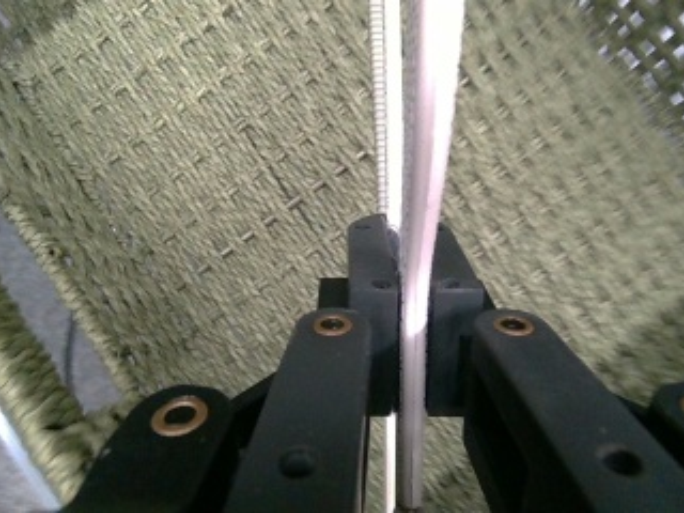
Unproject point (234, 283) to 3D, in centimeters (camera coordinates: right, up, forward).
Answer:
(-5.2, -1.3, 22.6)

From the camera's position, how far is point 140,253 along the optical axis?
230mm

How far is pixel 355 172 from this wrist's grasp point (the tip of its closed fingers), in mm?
123

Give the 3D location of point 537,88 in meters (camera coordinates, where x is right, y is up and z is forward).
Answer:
(0.095, 0.082, 0.220)

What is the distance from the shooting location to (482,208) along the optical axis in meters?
0.219

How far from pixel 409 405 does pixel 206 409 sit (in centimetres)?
3.8

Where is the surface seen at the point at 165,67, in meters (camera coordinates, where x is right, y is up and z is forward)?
(-0.088, 0.095, 0.236)

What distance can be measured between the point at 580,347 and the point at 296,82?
0.188m

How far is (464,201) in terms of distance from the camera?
0.721 ft

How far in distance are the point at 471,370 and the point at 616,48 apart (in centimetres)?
21.3

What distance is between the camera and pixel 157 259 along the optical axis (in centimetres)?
22.9

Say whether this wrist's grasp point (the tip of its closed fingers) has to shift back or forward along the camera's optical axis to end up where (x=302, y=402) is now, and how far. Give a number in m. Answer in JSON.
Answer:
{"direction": "back", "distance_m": 0.047}

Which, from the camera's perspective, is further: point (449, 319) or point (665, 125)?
point (665, 125)

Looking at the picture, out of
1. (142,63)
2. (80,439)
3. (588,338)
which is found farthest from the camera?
(142,63)

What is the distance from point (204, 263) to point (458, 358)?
0.169 meters

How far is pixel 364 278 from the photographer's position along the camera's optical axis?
0.292ft

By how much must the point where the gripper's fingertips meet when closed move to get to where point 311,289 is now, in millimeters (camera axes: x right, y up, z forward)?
(-25, -20, 116)

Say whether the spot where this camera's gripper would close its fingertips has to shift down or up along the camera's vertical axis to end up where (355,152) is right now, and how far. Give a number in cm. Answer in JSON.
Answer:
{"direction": "up", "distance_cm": 4.6}

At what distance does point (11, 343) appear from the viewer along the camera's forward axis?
0.120m

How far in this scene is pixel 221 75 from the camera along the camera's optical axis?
0.761 ft

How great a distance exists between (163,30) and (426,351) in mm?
224

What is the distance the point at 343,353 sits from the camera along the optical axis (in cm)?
7.0

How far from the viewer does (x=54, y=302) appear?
180mm

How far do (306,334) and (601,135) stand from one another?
206mm

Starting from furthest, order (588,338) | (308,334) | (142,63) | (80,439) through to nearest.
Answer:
(142,63)
(588,338)
(80,439)
(308,334)

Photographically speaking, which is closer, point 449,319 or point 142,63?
point 449,319

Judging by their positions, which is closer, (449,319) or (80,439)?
(449,319)
